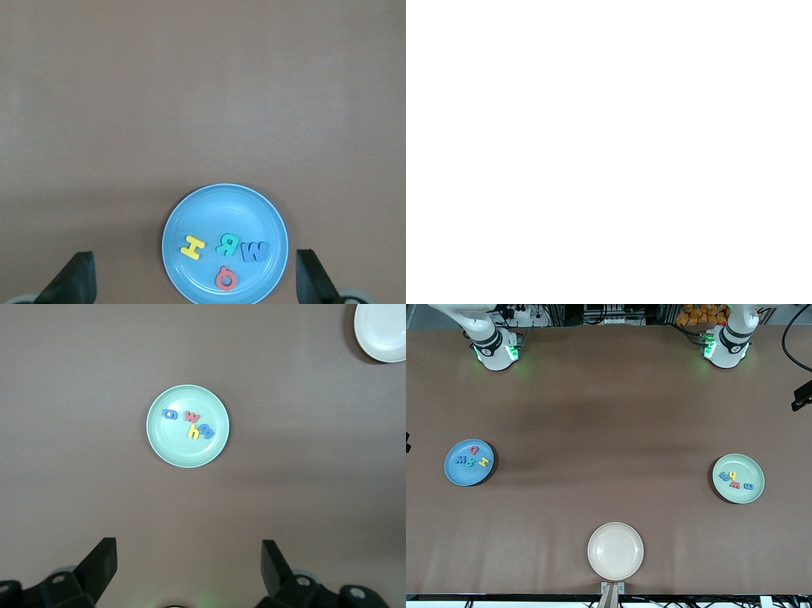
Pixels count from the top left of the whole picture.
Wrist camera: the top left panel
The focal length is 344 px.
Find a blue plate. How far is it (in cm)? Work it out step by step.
Pixel: (268, 222)
Edges: (161, 247), (288, 247)
Apparent size = 288 - 161 = 127 px
Physical size ≈ 20.0 cm
Distance = focal length · physical size / apparent size = 344 · 20.0 / 127 = 54.2 cm
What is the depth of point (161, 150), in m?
0.565
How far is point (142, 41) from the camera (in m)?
0.577
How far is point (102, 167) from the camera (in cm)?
56.2
